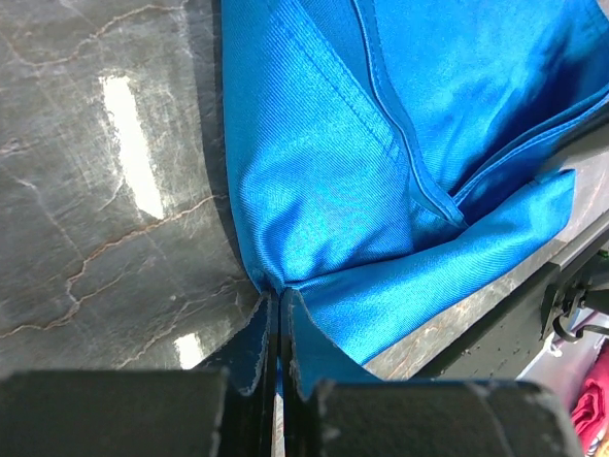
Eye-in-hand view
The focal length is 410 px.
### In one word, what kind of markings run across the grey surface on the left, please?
Veins

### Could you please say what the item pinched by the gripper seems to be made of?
It seems to be made of woven cloth.

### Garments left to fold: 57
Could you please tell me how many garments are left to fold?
57 garments

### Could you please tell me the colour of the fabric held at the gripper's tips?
Bright blue

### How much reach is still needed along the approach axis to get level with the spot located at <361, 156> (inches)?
approximately 1.7 inches

